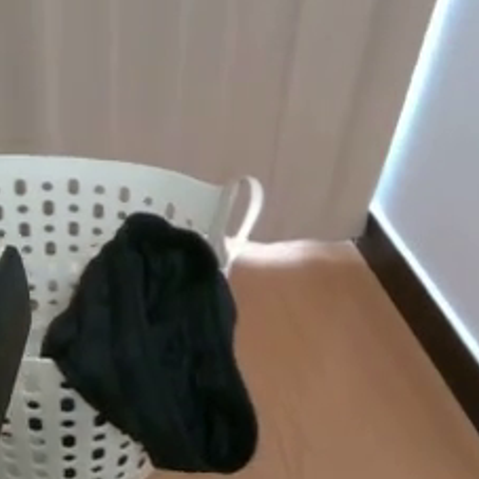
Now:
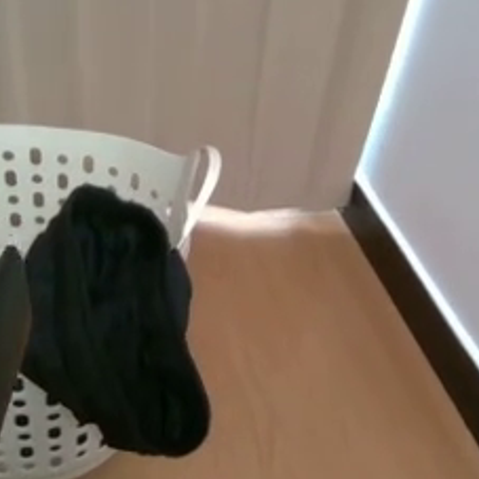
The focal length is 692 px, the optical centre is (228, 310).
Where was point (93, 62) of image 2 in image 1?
[125, 97]
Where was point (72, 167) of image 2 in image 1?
[109, 197]
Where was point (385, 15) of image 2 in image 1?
[401, 53]
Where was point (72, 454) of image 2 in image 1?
[113, 475]
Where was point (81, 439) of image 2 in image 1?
[122, 460]
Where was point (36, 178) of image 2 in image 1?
[73, 208]
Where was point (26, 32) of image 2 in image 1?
[62, 69]
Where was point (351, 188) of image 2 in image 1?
[366, 219]
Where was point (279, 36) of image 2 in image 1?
[302, 73]
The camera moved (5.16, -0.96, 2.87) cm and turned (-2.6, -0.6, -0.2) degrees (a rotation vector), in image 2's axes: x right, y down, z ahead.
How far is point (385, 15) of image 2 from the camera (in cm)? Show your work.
Match in image 1: (401, 53)
Lens distortion: small
Without the rotation = (401, 53) rotated by (2.6, 0.6, 0.2) degrees = (413, 17)
Disparity in x = 413 - 385 = 28 px
Pixels from centre = 413 - 228 = 185 px
Depth = (focal length * move right - pixels from centre * move ahead) / disparity = (692 * 5.16 - 185 * 2.87) / 28 = (3570.72 - 530.95) / 28 = 3039.77 / 28 = 108.6 cm
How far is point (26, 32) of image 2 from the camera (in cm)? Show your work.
Match in image 1: (62, 69)
Lens distortion: small
Without the rotation = (62, 69) rotated by (2.6, 0.6, 0.2) degrees = (68, 33)
Disparity in x = 68 - 26 = 42 px
Pixels from centre = 68 - 228 = -160 px
Depth = (focal length * move right - pixels from centre * move ahead) / disparity = (692 * 5.16 - (-160) * 2.87) / 42 = (3570.72 - (-459.2)) / 42 = 4029.92 / 42 = 96.0 cm
